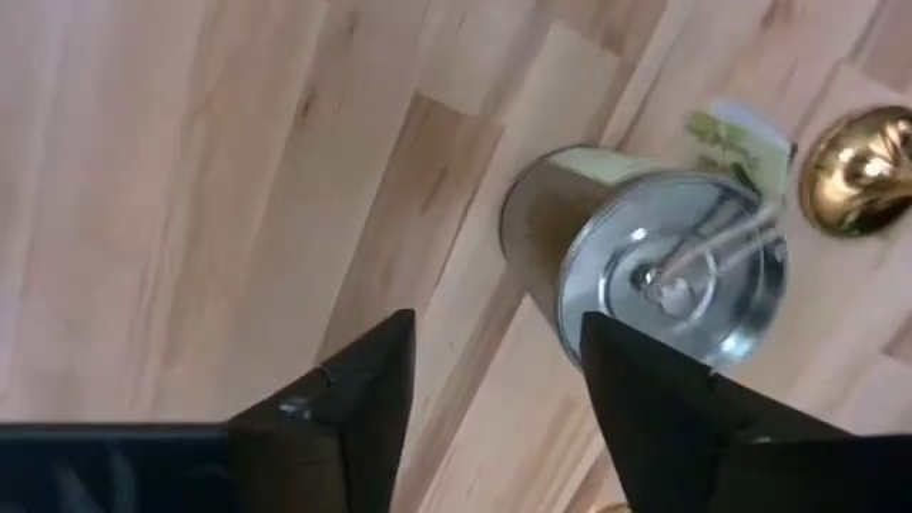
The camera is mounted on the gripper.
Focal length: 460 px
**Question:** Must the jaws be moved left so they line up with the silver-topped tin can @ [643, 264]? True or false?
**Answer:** False.

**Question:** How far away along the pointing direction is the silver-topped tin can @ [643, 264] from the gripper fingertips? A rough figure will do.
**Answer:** 4 centimetres.

